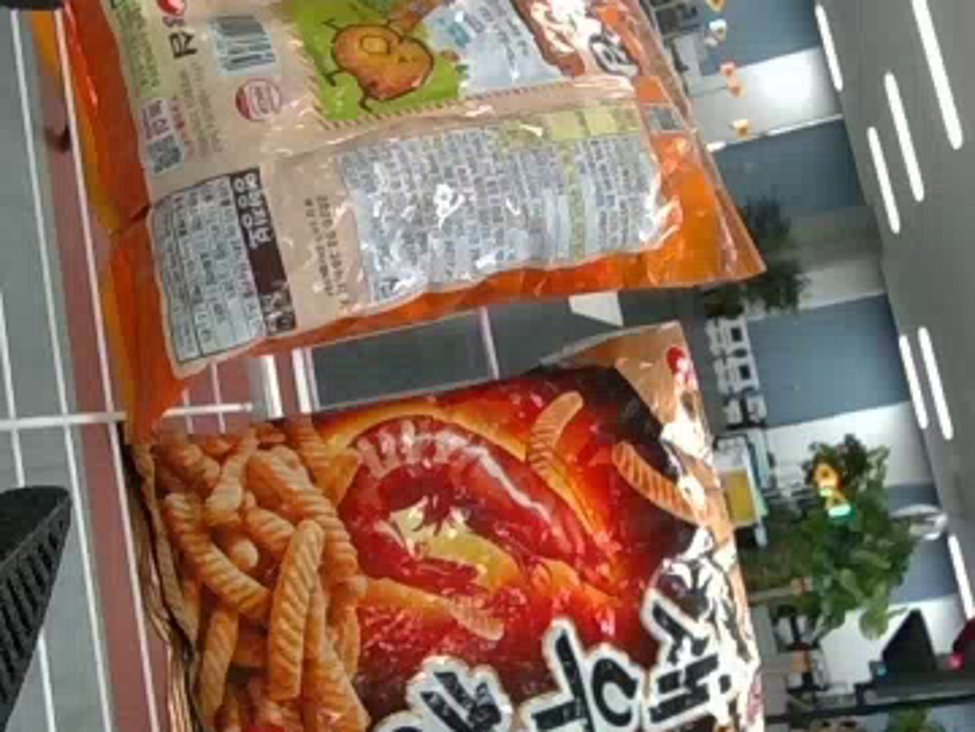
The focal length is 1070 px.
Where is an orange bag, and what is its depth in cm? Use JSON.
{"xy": [415, 128], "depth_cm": 35.2}
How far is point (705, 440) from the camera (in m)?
0.39
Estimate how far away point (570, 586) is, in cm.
34.0
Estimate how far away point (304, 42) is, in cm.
35.5
